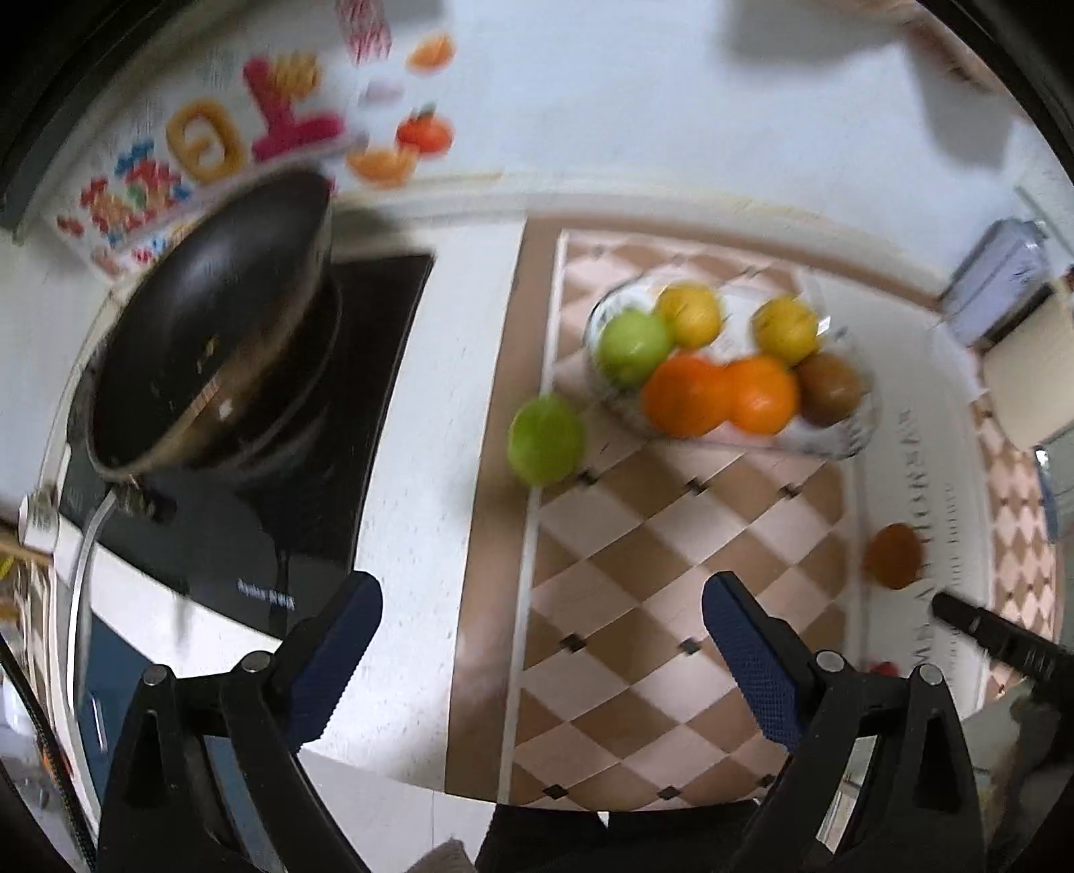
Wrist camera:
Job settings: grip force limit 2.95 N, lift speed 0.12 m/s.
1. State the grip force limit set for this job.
2.95 N
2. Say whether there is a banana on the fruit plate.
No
3. Measure the straight-line distance from the black pan at <209, 336> to the oval patterned fruit plate at <843, 440>.
Best guess: 61.8cm.
4. I'm about to grab the loose green fruit at <546, 438>. How wide is it?
I'd estimate 6.1cm.
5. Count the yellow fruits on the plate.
There are two yellow fruits on the plate.
6. At what distance from the camera does the black pan at <209, 336> appear?
Close to 31.3cm.
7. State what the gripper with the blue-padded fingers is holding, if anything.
Nothing
